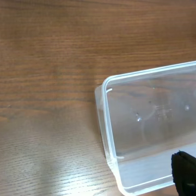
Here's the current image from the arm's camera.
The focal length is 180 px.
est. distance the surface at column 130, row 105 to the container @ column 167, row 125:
10.4 centimetres
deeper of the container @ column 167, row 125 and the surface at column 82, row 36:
the container @ column 167, row 125
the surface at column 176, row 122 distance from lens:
41.9 centimetres
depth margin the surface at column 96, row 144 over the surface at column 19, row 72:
5.0 centimetres
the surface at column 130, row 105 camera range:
38.1 centimetres
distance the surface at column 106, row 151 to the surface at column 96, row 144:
2.5 centimetres
